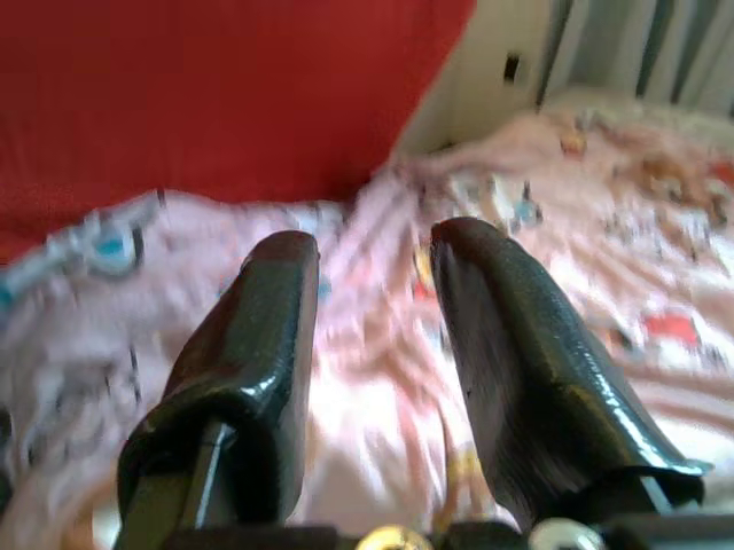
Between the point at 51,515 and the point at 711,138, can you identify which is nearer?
the point at 51,515

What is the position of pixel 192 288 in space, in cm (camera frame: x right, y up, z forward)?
(-16.3, -1.5, 43.6)

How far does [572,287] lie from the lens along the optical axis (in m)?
0.585

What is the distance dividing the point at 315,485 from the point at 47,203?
33.1 centimetres

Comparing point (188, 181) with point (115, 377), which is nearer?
point (115, 377)

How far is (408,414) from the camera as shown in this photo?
0.337m

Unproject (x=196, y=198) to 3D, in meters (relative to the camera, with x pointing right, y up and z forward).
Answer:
(-0.194, 0.086, 0.533)

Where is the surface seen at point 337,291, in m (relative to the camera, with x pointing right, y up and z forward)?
(-0.028, -0.022, 0.511)

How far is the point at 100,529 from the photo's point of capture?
268 mm

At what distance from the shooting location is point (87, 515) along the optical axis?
0.898 feet

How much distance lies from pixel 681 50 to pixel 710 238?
27.33 inches

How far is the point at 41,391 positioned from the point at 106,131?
0.737 feet

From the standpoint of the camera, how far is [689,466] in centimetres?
6.1

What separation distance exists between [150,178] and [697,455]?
22.88 inches

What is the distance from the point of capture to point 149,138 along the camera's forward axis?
423 mm

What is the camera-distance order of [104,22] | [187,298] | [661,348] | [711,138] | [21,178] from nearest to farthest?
[104,22], [21,178], [187,298], [661,348], [711,138]

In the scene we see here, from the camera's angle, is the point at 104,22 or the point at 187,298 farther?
the point at 187,298

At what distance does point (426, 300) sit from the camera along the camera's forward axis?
1.793 ft

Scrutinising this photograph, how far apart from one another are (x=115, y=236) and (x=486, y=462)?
0.452 meters

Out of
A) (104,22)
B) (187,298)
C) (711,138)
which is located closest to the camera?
(104,22)

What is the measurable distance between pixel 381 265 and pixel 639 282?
0.348m

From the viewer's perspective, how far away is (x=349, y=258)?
554mm

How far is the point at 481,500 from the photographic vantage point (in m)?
0.328
